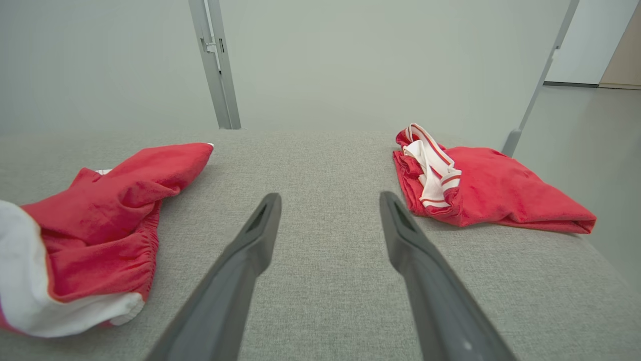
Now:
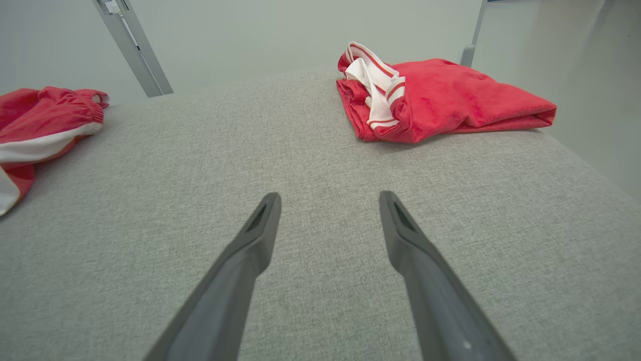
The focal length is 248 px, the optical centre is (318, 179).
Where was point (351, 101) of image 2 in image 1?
[405, 174]
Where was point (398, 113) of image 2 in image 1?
[451, 200]
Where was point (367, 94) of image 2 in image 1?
[422, 172]
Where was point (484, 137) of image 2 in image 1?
[524, 233]
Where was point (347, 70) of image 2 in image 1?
[406, 147]
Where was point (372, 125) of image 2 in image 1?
[425, 203]
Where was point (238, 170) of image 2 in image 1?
[304, 216]
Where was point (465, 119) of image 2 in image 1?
[509, 214]
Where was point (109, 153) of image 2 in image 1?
[198, 176]
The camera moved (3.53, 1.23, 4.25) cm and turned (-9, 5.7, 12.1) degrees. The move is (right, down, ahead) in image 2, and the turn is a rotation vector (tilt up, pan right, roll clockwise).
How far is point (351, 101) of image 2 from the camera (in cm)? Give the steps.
Match in image 1: (405, 174)
Lens distortion: small
With the camera's turn undone = (405, 174) rotated by (9, -5.7, -12.1) degrees = (373, 120)
Parallax in x = 373 - 351 = 22 px
Pixels from centre = 373 - 318 = 55 px
Depth = (focal length × move right - pixels from centre × move ahead) / parallax = (248 × 3.53 - 55 × 4.25) / 22 = (875.44 - 233.75) / 22 = 641.69 / 22 = 29.2 cm
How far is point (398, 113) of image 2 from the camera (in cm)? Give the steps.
Match in image 1: (451, 200)
Lens distortion: small
With the camera's turn undone = (451, 200) rotated by (9, -5.7, -12.1) degrees = (419, 136)
Parallax in y = 136 - 113 = 23 px
Pixels from centre = 136 - 179 = -43 px
Depth = (focal length × move down - pixels from centre × move ahead) / parallax = (248 × 1.23 - (-43) × 4.25) / 23 = (305.04 - (-182.75)) / 23 = 487.79 / 23 = 21.2 cm
